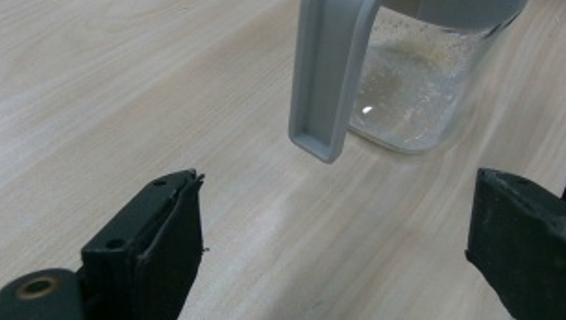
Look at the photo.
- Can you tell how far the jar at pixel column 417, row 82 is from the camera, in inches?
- 6.1 inches
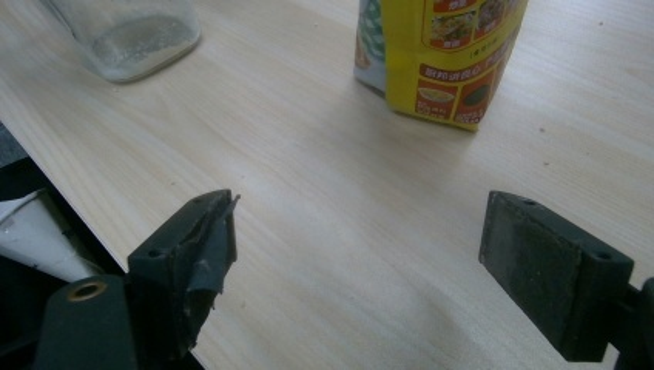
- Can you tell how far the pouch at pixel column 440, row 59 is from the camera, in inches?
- 5.0 inches
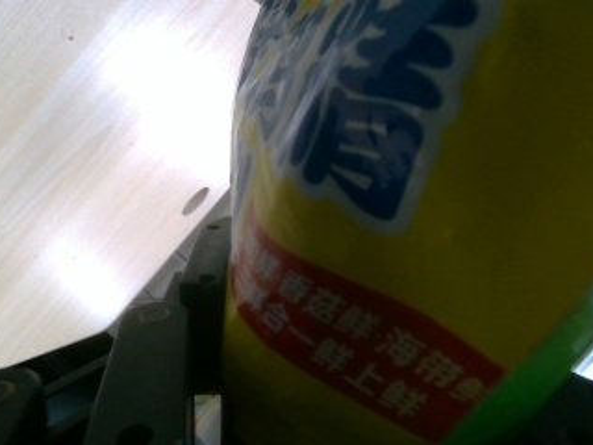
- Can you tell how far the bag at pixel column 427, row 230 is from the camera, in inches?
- 2.1 inches
